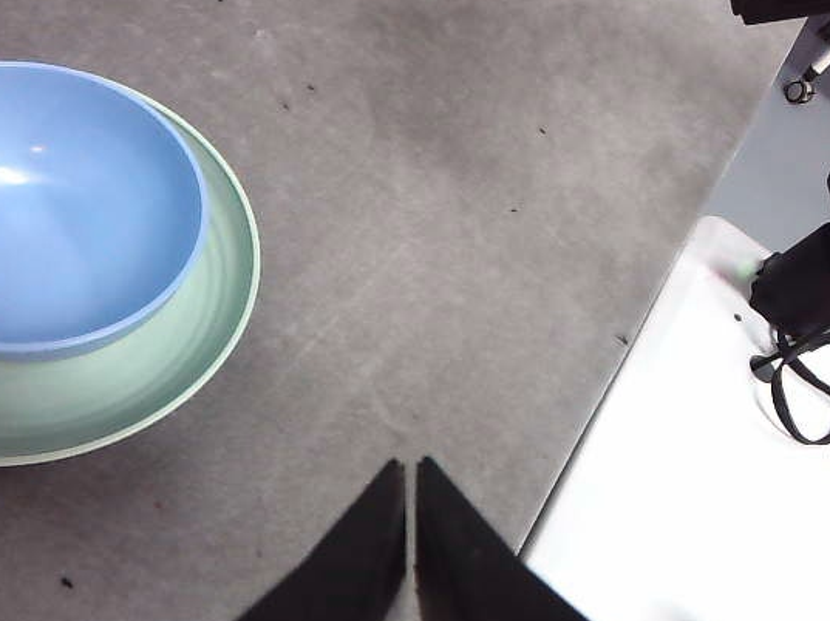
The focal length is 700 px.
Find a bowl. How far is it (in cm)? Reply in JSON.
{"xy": [45, 203], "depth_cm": 30.4}
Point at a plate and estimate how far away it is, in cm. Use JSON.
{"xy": [136, 388], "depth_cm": 28.3}
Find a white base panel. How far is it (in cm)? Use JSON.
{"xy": [679, 513], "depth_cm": 38.8}
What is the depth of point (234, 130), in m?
0.40
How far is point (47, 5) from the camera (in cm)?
39.2
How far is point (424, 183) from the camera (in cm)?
43.2
